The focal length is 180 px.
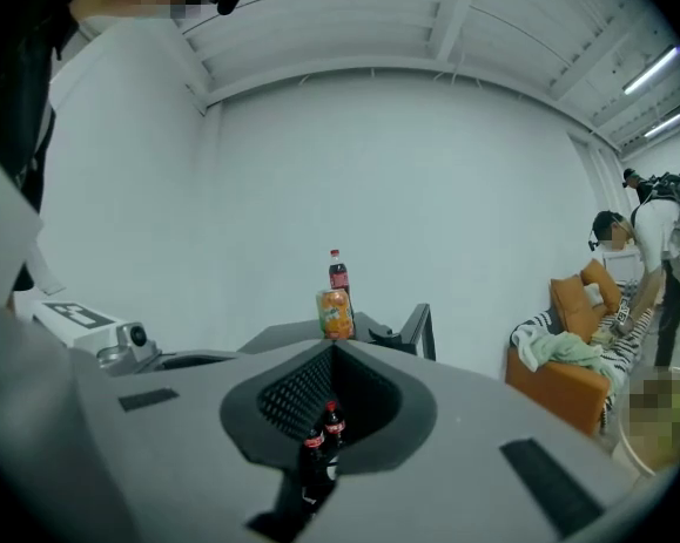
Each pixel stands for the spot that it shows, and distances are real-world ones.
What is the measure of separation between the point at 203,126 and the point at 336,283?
158.6 centimetres

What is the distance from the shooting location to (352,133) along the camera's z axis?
3.043 ft

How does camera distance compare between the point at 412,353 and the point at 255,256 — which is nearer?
the point at 412,353

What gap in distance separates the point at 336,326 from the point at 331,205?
0.720 metres

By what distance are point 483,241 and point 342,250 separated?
0.856 m

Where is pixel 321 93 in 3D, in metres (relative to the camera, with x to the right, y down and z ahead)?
(-0.136, -1.313, 0.940)

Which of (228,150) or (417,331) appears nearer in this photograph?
(417,331)

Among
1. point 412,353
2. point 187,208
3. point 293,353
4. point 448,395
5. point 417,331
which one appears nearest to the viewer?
point 448,395

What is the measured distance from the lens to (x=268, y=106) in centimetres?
95.2

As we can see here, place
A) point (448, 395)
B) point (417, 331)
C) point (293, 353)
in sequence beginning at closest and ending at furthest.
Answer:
point (448, 395), point (293, 353), point (417, 331)

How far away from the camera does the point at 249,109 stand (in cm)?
95.6

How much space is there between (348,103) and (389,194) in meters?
0.769

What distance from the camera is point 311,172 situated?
93.1 cm

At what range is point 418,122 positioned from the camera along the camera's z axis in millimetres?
917

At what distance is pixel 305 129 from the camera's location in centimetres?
93.7

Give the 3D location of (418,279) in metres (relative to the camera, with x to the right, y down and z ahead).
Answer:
(0.419, 0.048, 0.905)

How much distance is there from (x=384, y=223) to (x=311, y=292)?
0.534 m

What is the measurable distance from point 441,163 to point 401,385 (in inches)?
49.82

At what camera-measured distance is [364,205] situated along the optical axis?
91.9 centimetres

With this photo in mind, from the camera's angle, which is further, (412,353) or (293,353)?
(412,353)

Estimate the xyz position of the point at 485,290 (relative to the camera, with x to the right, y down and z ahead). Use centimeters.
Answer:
(86.5, 12.7, 89.1)

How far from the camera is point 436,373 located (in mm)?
70

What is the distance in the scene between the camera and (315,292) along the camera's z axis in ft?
3.013
